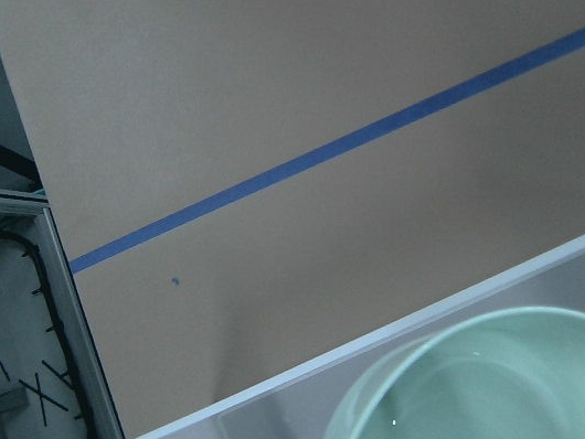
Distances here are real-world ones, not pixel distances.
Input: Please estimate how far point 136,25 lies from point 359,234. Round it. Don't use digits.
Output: nine inches
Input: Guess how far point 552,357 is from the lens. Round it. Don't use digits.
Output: eight inches
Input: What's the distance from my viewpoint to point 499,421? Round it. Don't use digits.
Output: nine inches
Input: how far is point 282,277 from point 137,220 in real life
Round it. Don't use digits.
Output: five inches
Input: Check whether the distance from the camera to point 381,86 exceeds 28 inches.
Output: no
